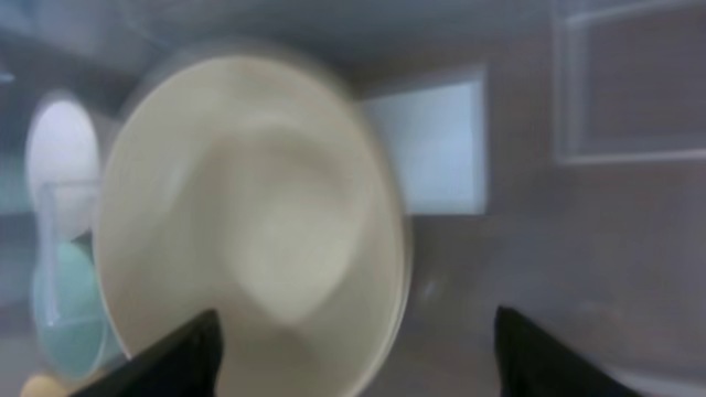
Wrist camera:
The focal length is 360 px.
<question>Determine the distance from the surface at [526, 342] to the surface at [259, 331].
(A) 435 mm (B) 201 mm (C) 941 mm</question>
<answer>B</answer>
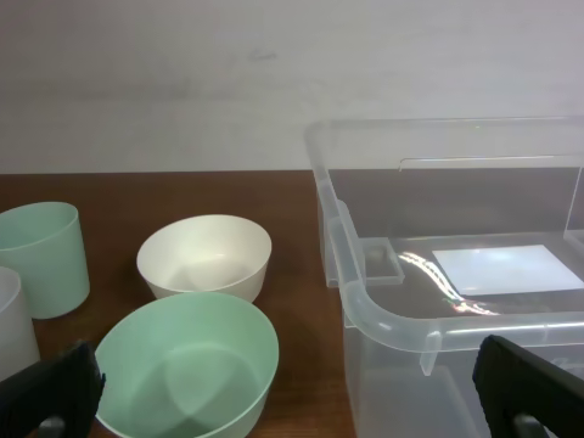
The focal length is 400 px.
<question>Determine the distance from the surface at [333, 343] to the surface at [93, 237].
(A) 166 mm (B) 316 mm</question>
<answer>B</answer>
